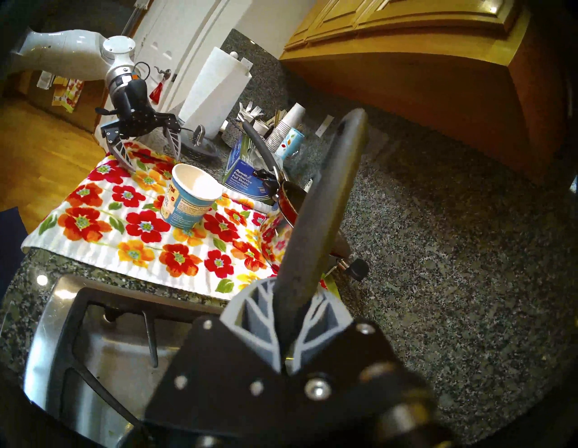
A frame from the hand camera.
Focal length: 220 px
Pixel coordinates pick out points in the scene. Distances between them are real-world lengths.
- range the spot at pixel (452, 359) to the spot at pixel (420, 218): 302 millimeters.
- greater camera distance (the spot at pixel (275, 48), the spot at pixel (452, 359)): The spot at pixel (275, 48).
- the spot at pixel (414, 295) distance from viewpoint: 436 millimeters.
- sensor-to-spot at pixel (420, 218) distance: 490 millimeters.
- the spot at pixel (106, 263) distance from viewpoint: 240 millimeters.
